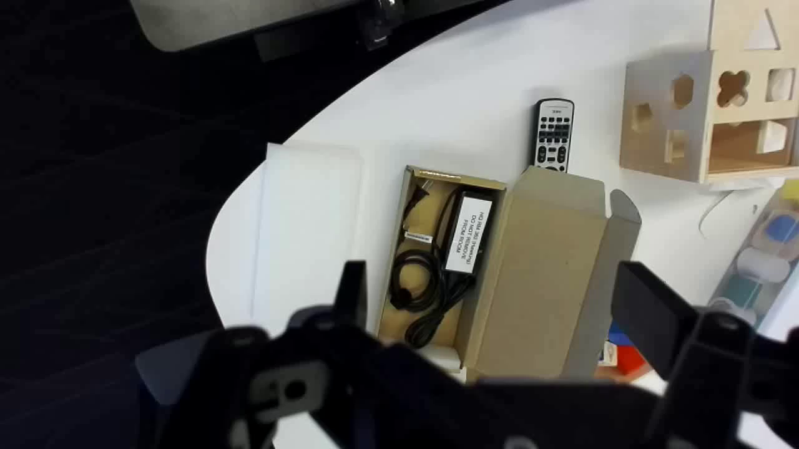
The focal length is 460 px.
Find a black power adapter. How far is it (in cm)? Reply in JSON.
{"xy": [468, 234], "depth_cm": 58.9}
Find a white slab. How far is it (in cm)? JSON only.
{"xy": [308, 230], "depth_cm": 58.5}
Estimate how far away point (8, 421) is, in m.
1.364
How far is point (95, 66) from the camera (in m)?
1.169
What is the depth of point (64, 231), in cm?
126.1
